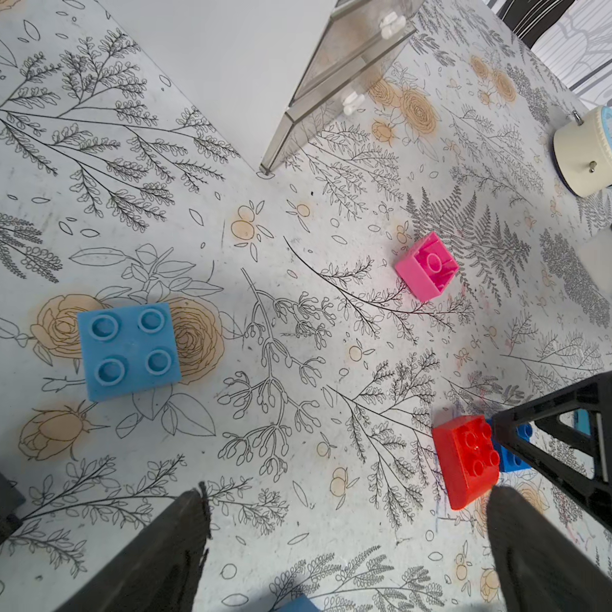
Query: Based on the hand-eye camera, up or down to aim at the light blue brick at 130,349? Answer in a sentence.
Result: Move the hand up.
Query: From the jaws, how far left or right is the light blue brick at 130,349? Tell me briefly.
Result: 0.083 meters left.
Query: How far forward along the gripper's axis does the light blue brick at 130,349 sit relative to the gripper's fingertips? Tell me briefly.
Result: Around 0.052 meters forward.
